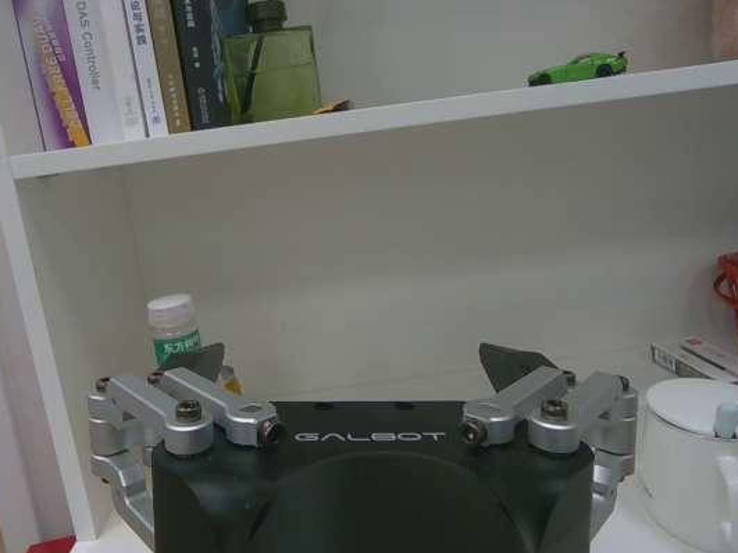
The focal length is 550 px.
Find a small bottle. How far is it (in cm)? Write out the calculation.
Position in the image: (173, 311)
Edges: (150, 333), (196, 323)
Size in pixels = √((196 - 150)² + (333 - 323)²) = 47 px
Real size ≈ 4.1 cm
Depth = focal length · real size / size in pixels = 550 · 4.1 / 47 = 48.0 cm
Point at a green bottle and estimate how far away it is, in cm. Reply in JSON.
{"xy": [271, 60], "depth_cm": 52.6}
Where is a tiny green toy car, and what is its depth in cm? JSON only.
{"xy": [589, 67], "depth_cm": 47.2}
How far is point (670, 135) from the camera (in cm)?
66.9
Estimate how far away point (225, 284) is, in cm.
69.5
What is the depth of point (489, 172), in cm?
67.5
